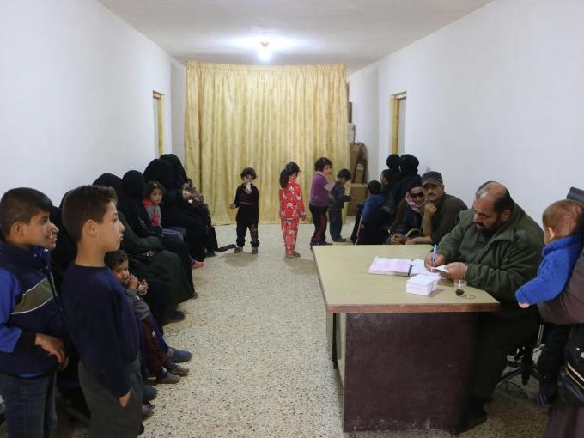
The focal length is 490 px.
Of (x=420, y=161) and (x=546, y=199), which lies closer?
(x=546, y=199)

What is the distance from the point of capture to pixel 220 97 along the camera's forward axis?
739cm

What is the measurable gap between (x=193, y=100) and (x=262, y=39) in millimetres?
2042

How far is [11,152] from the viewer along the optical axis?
8.64 feet

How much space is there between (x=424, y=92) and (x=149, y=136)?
323cm

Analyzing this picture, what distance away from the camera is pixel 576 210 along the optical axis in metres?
1.68

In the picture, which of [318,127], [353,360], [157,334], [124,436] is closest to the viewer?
[124,436]

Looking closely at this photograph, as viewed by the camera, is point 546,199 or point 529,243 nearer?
point 529,243

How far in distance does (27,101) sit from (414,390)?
2.62 meters

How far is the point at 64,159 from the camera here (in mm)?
3354

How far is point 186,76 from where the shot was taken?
23.7ft

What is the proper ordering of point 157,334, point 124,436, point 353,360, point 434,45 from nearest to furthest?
point 124,436, point 353,360, point 157,334, point 434,45

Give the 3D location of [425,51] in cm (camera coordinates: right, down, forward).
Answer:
(146, -183, 532)

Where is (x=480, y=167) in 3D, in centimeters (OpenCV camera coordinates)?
(156, -42, 401)

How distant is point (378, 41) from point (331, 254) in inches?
147

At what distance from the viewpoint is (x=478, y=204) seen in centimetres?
242

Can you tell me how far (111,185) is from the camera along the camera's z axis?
3749 millimetres

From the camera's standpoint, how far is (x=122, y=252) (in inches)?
102

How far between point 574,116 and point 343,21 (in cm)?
246

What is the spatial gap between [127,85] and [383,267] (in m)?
3.53

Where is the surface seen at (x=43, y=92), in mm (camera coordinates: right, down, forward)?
(-1541, -786, 3027)

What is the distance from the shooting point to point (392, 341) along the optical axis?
7.26 ft

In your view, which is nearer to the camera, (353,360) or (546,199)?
(353,360)
